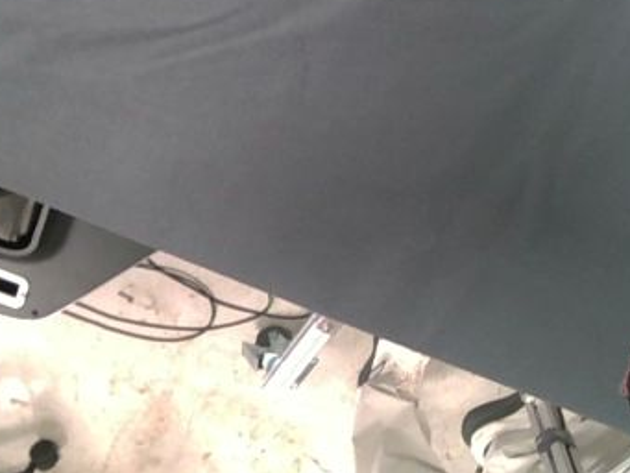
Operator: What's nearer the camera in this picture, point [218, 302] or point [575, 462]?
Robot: point [575, 462]
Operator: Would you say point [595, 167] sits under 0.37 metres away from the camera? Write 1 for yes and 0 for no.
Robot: 1
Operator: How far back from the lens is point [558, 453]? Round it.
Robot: 1.19 metres
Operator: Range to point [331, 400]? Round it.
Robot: 1.58 metres
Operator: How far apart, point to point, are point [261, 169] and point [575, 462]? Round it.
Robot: 1.07 metres
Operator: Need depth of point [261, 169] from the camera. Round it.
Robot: 0.23 metres
